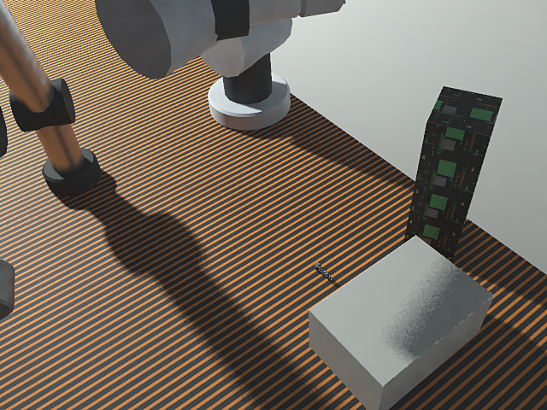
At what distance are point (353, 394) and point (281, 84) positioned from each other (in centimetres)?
55.2

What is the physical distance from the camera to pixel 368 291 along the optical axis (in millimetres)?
573

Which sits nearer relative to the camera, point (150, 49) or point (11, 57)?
point (150, 49)

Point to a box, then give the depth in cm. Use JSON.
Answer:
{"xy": [450, 166], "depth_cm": 59.6}

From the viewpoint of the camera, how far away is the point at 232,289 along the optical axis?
676 millimetres

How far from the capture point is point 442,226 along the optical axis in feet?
2.174

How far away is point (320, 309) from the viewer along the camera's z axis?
0.560 metres

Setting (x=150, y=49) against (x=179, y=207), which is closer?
(x=150, y=49)

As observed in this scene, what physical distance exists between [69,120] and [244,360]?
0.402 meters

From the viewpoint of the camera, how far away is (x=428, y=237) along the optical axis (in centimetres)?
68.6

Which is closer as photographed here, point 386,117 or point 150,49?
point 150,49

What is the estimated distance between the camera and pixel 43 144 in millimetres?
762

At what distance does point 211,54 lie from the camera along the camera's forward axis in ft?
2.737

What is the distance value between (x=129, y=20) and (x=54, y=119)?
26.4cm

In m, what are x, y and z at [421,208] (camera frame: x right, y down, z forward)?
(0.183, 0.005, 0.658)

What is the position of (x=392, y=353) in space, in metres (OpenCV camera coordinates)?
(0.117, 0.145, 0.521)

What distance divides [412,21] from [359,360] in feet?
2.635

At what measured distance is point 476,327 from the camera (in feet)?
1.953
